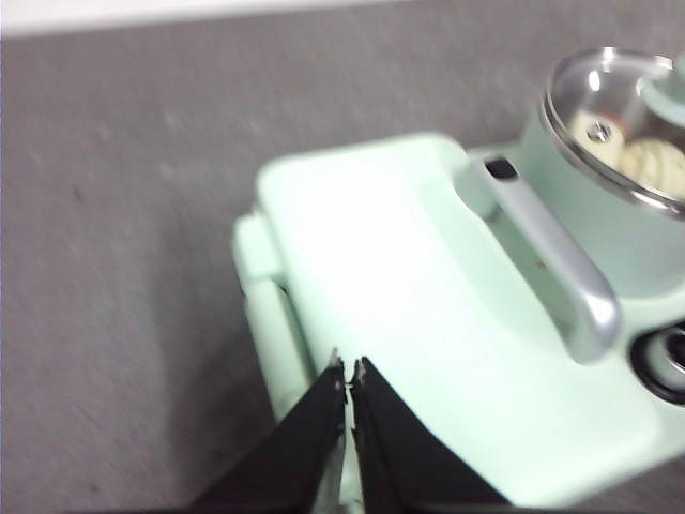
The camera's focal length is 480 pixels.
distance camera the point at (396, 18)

It's about 0.666 metres away.

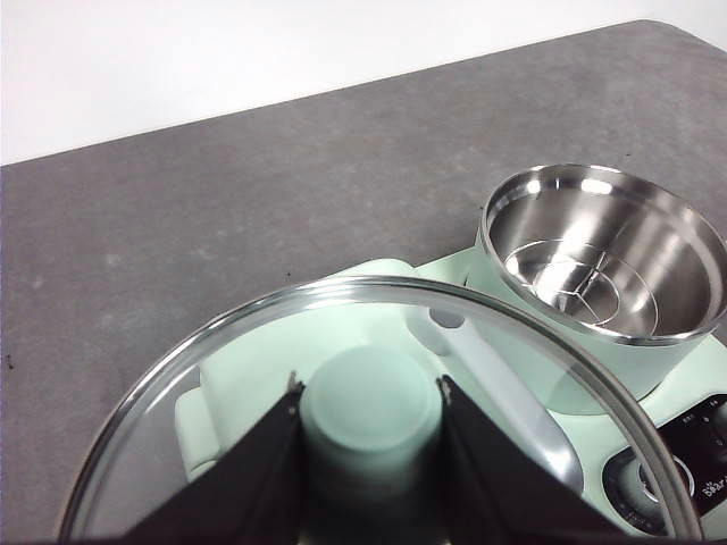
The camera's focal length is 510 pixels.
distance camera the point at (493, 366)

It's about 0.281 metres away.

